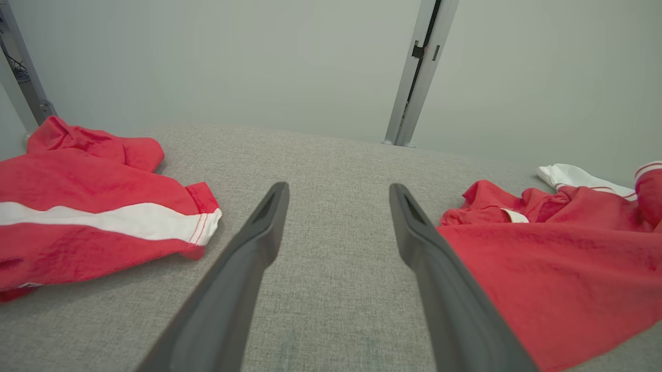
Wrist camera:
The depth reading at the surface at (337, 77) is 0.635 m.
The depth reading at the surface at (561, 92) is 0.633 m.
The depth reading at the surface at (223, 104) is 0.684 m.
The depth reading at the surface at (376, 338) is 0.161 m.
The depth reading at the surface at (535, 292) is 0.168 m.
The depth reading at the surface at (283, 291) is 0.179 m.
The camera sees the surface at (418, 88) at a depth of 0.648 m.
